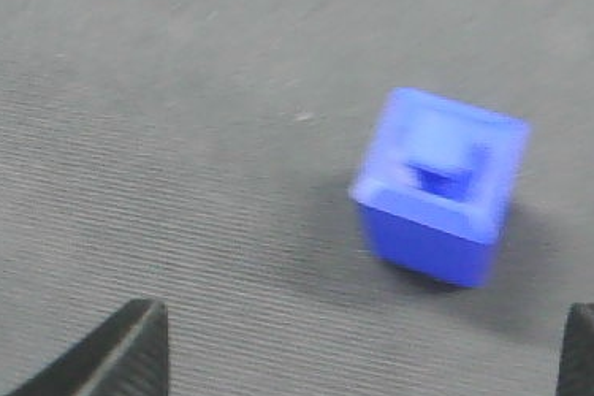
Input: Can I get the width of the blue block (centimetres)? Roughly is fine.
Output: 5
